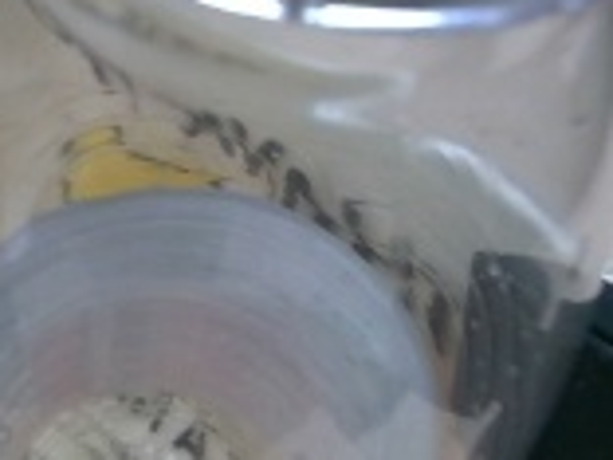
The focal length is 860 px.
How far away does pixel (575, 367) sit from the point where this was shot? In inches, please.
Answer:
Somewhere near 3.5 inches.
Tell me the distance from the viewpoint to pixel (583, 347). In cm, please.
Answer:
The depth is 8.8 centimetres.
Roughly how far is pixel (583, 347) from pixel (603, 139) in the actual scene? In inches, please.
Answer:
Around 10.6 inches, point to point.
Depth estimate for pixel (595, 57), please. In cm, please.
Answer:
Approximately 36.6 centimetres.
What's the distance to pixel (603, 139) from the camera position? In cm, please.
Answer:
Somewhere near 34.2 centimetres.
